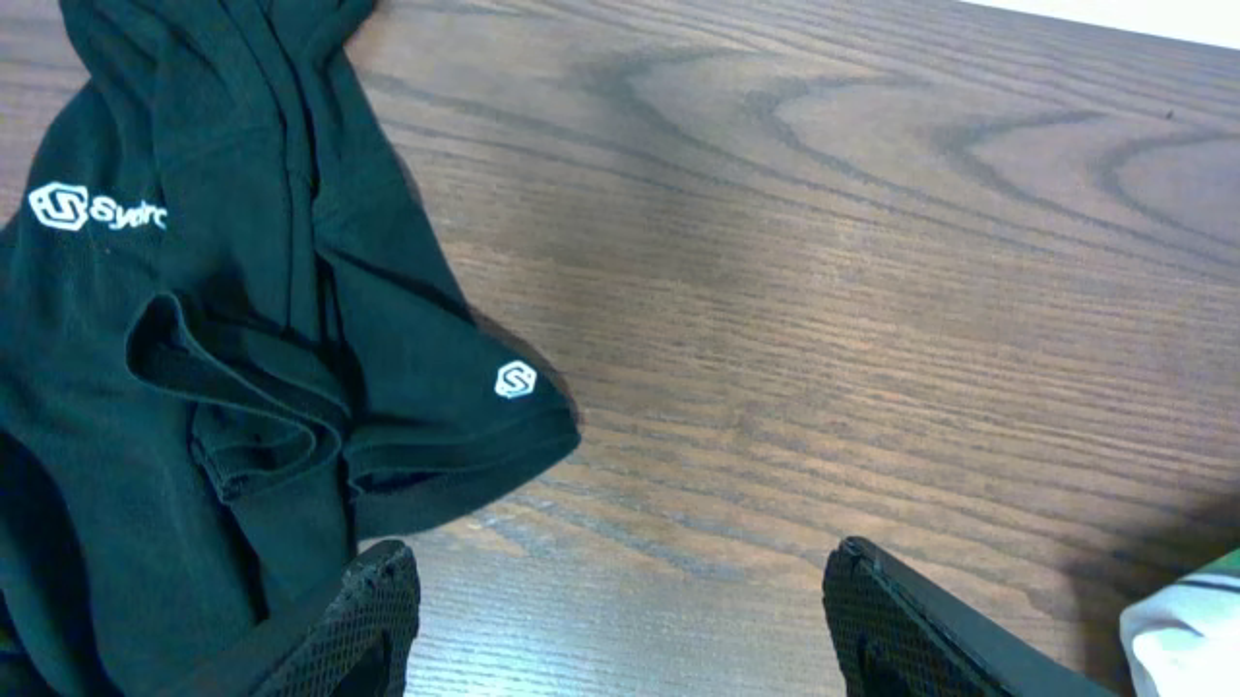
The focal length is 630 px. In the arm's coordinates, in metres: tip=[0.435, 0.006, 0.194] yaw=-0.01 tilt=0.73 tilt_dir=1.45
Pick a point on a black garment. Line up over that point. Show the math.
Black garment: pixel (268, 407)
Where the gripper would land: (576, 539)
Gap right in the picture ≈ -0.127 m
Gap up in the picture ≈ 0.051 m
Picture right, in the arm's axes = (cos(yaw), sin(yaw)) = (cos(-0.01), sin(-0.01)) = (1.000, -0.010)
Picture up, in the arm's axes = (-sin(yaw), cos(yaw)) = (0.010, 1.000)
Move = gap right × picture right + gap up × picture up = -0.127 × (1.000, -0.010) + 0.051 × (0.010, 1.000) = (-0.126, 0.052) m
Goal = tip + move = (0.435, 0.006) + (-0.126, 0.052) = (0.309, 0.058) m
Distance to move = √((-0.126)² + 0.052²) = 0.136 m
Lined up before the move (within 0.02 m)? 0.136 ≥ 0.02, so no
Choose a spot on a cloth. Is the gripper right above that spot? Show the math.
Cloth: pixel (1182, 626)
Where the gripper would land: (576, 539)
Gap right in the picture ≈ 0.254 m
Gap up in the picture ≈ -0.031 m
Picture right, in the arm's axes = (cos(yaw), sin(yaw)) = (cos(-0.01), sin(-0.01)) = (1.000, -0.010)
Picture up, in the arm's axes = (-sin(yaw), cos(yaw)) = (0.010, 1.000)
Move = gap right × picture right + gap up × picture up = 0.254 × (1.000, -0.010) + (-0.031) × (0.010, 1.000) = (0.254, -0.034) m
Goal = tip + move = (0.435, 0.006) + (0.254, -0.034) = (0.689, -0.028) m
Distance to move = √(0.254² + (-0.034)²) = 0.256 m
Lined up (within 0.02 m)? 0.256 ≥ 0.02, so no
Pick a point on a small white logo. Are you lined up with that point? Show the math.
Small white logo: pixel (62, 204)
Where the gripper would land: (576, 539)
Gap right in the picture ≈ -0.243 m
Gap up in the picture ≈ 0.147 m
Picture right, in the arm's axes = (cos(yaw), sin(yaw)) = (cos(-0.01), sin(-0.01)) = (1.000, -0.010)
Picture up, in the arm's axes = (-sin(yaw), cos(yaw)) = (0.010, 1.000)
Move = gap right × picture right + gap up × picture up = -0.243 × (1.000, -0.010) + 0.147 × (0.010, 1.000) = (-0.242, 0.149) m
Goal = tip + move = (0.435, 0.006) + (-0.242, 0.149) = (0.193, 0.155) m
Distance to move = √((-0.242)² + 0.149²) = 0.284 m
Lined up (within 0.02 m)? 0.284 ≥ 0.02, so no
